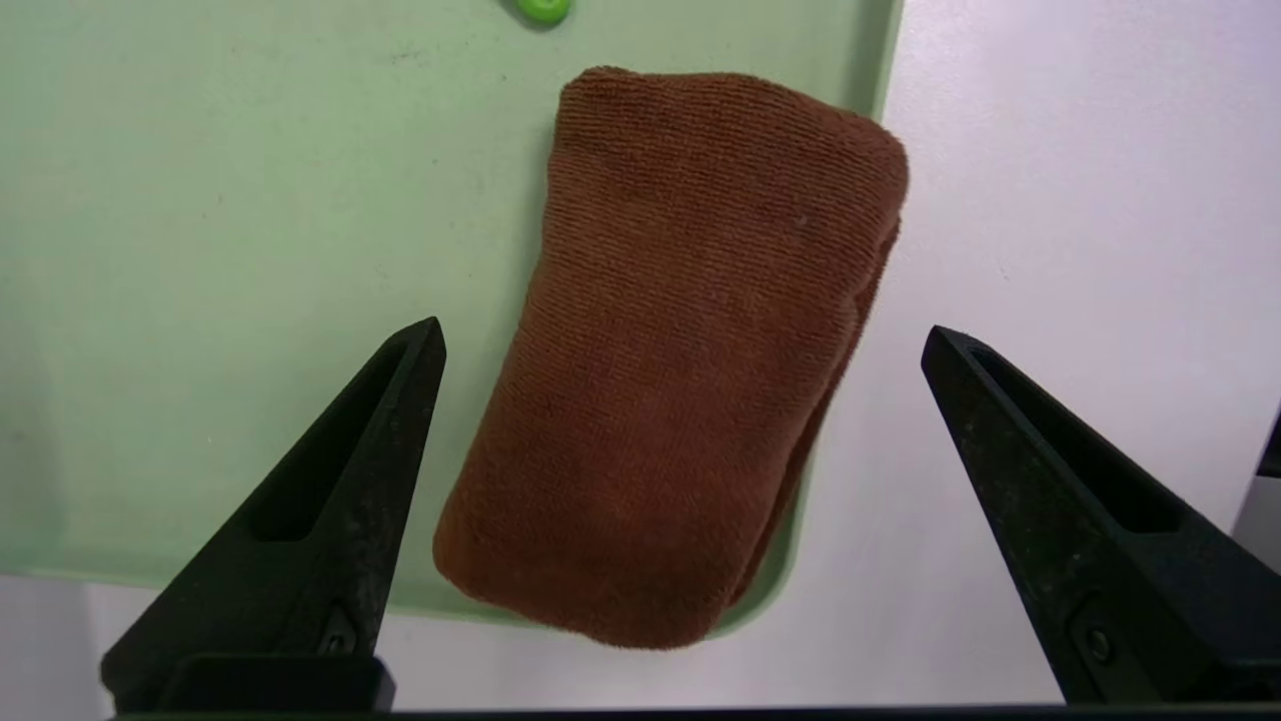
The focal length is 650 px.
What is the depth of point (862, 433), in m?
0.193
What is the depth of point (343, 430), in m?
0.090
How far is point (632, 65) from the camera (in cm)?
16.7
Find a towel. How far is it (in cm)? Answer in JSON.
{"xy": [682, 349], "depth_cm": 12.8}
